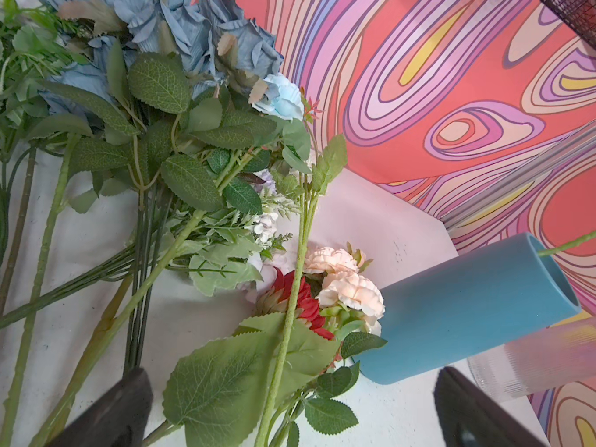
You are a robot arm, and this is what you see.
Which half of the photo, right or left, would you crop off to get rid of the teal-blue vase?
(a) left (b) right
(b)
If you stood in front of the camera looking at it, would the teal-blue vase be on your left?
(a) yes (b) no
(a)
